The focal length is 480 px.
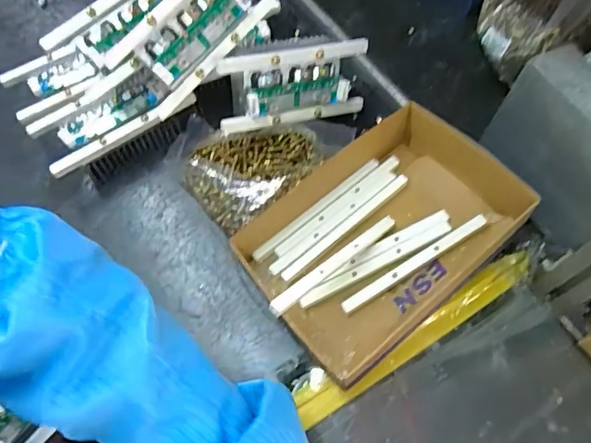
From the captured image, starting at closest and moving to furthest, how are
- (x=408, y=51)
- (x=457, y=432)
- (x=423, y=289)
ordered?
(x=457, y=432) < (x=423, y=289) < (x=408, y=51)

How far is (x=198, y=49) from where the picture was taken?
515 mm

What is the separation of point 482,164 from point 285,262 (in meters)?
0.236

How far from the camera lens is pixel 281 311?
0.421 meters

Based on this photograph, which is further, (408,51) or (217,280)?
(408,51)

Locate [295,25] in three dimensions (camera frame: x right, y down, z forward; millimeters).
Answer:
(0, -291, 710)

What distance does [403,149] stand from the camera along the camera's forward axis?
0.587 meters

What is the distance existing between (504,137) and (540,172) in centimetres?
5.3

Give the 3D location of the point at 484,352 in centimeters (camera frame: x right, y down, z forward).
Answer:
(19.1, 13.3, 48.2)

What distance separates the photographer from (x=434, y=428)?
1.476ft

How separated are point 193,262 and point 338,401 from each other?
0.216 metres

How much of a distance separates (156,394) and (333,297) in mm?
267

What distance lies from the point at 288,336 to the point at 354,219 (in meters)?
0.147

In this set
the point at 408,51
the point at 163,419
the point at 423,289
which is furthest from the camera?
the point at 408,51

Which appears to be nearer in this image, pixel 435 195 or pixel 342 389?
pixel 342 389

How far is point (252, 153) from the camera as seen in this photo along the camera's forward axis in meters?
0.576

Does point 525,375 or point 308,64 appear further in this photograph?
point 308,64

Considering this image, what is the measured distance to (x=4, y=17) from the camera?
28.79 inches

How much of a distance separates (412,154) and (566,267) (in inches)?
8.07

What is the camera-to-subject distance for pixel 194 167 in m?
0.563

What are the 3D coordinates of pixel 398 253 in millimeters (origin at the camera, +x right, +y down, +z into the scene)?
(110, 34, 508)

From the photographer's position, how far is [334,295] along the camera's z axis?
497 millimetres

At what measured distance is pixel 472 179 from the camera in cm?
52.7
